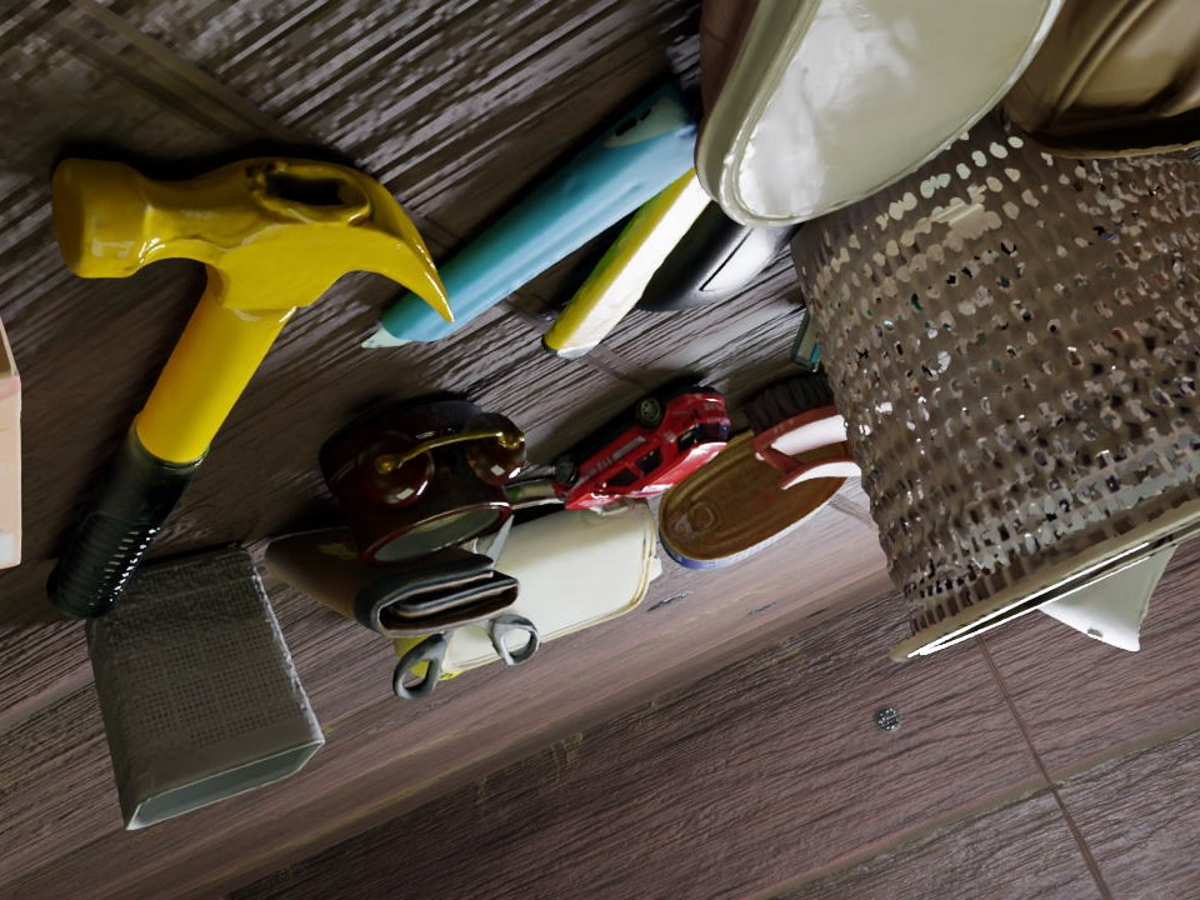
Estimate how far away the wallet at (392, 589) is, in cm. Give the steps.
Opposite edges: (264, 561), (514, 602)
Physical size across the line of sight: about 13.3 cm
Size in the image = sqrt((514 - 264)^2 + (602 - 561)^2) = 253 px
Focal length: about 1150 px
Depth = focal length * physical size / size in the image = 1150 * 13.3 / 253 = 60.5 cm
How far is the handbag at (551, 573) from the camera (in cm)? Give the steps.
Opposite edges: (449, 646), (661, 569)
Physical size across the line of sight: about 15.3 cm
Size in the image = sqrt((661 - 449)^2 + (646 - 569)^2) = 226 px
Depth = focal length * physical size / size in the image = 1150 * 15.3 / 226 = 77.9 cm
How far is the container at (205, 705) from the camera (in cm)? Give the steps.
Opposite edges: (148, 566), (230, 797)
Physical size across the line of sight: about 12.7 cm
Size in the image = sqrt((230 - 148)^2 + (797 - 566)^2) = 245 px
Depth = focal length * physical size / size in the image = 1150 * 12.7 / 245 = 59.6 cm
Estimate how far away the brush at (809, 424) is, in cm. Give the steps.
Opposite edges: (785, 377), (818, 480)
Physical size across the line of sight: about 7.1 cm
Size in the image = sqrt((818 - 785)^2 + (480 - 377)^2) = 108 px
Depth = focal length * physical size / size in the image = 1150 * 7.1 / 108 = 75.6 cm
